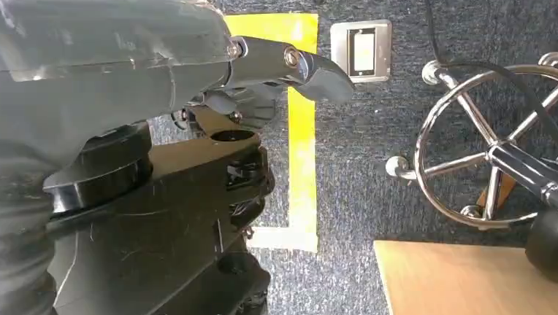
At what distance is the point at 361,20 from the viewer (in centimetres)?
46.8

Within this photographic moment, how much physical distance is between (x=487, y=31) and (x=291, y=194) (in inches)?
14.97

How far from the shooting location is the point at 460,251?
1.672 feet

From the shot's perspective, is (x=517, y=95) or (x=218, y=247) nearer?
(x=218, y=247)

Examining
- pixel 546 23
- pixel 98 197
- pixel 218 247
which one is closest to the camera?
pixel 98 197

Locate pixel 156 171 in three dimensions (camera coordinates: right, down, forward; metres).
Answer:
(-0.075, 0.009, 0.194)

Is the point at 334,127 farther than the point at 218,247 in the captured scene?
Yes

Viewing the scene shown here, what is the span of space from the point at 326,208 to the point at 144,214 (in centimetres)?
40.4

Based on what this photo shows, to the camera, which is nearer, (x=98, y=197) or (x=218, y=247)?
(x=98, y=197)

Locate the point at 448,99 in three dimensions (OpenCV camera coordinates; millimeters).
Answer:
(227, -78, 428)

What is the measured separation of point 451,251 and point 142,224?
1.654ft

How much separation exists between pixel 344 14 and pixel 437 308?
421mm

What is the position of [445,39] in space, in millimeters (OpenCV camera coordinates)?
(243, -173, 466)

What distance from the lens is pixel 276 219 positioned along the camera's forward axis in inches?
21.97

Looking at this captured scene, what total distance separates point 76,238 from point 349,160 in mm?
431

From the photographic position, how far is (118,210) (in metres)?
0.164

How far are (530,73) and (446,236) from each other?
10.83 inches

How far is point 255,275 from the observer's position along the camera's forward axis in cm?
31.9

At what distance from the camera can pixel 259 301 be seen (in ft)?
1.005

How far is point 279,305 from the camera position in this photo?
59.3 centimetres

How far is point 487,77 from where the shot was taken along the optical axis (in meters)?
0.418

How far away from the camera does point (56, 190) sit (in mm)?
147

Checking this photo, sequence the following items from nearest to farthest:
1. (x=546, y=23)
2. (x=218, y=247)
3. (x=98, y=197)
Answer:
(x=98, y=197) → (x=218, y=247) → (x=546, y=23)
